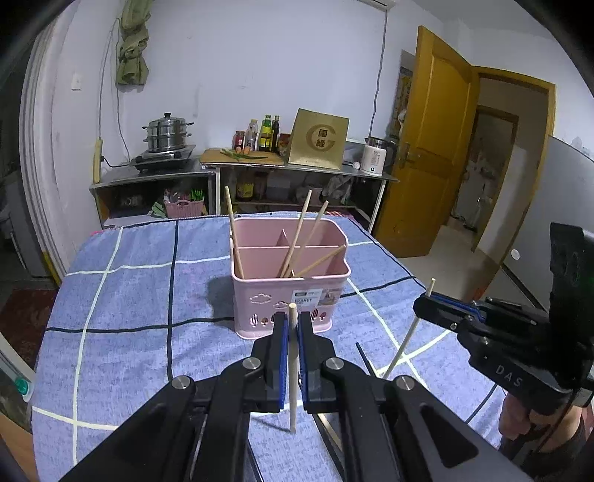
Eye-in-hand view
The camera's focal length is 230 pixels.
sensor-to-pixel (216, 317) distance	32.4 cm.
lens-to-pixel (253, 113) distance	127.9 cm.
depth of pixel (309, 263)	31.1 cm.
